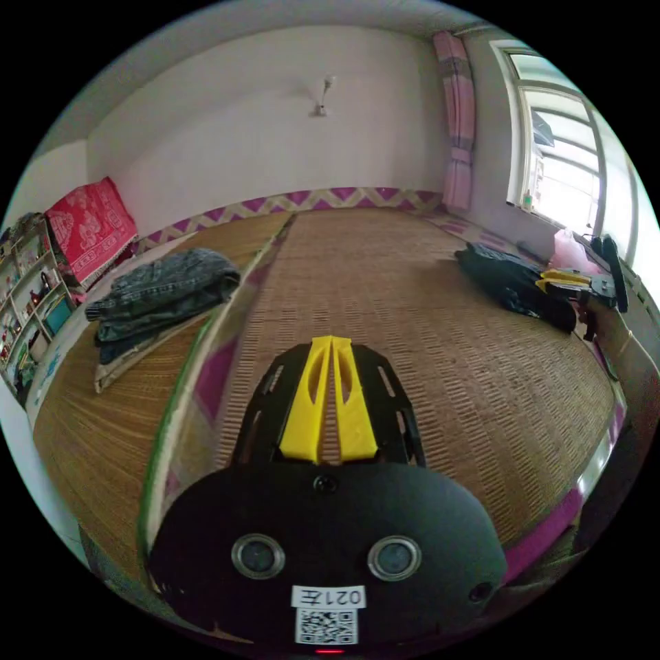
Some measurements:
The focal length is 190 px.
closer to viewer the spot at pixel (x=400, y=311) vs the spot at pixel (x=199, y=197): spot at pixel (x=400, y=311)
farther object (the spot at pixel (x=408, y=273) | the spot at pixel (x=313, y=177)): spot at pixel (x=313, y=177)
d(the spot at pixel (x=400, y=311), the spot at pixel (x=482, y=199)) (centimetres): 151.1
the spot at pixel (x=416, y=273) vs the spot at pixel (x=487, y=331) nearer: spot at pixel (x=487, y=331)
depth at the spot at pixel (x=482, y=199) (centimetres): 96.5
the spot at pixel (x=313, y=177) → the spot at pixel (x=199, y=197) length (centimetres): 100.3
